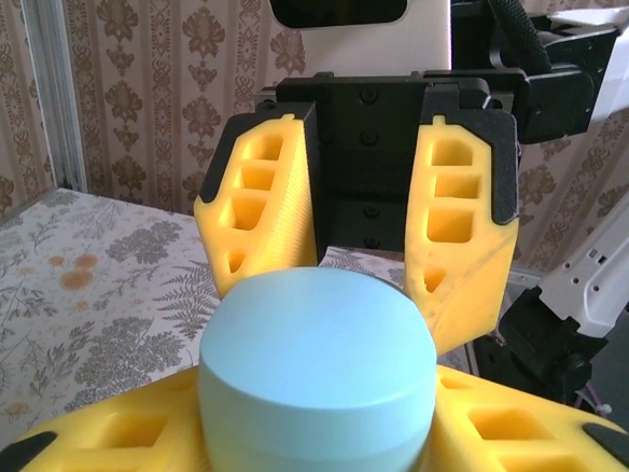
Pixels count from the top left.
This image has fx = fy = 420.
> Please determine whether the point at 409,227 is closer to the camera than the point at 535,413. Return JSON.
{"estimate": false}
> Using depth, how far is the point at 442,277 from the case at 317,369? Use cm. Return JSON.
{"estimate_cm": 4.4}
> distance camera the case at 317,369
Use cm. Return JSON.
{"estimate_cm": 6.1}
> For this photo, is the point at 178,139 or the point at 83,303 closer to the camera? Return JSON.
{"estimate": "point at 83,303"}
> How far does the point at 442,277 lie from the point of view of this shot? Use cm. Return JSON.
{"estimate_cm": 9.3}
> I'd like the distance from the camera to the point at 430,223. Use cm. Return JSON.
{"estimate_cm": 10.3}
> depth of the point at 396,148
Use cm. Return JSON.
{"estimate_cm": 14.7}
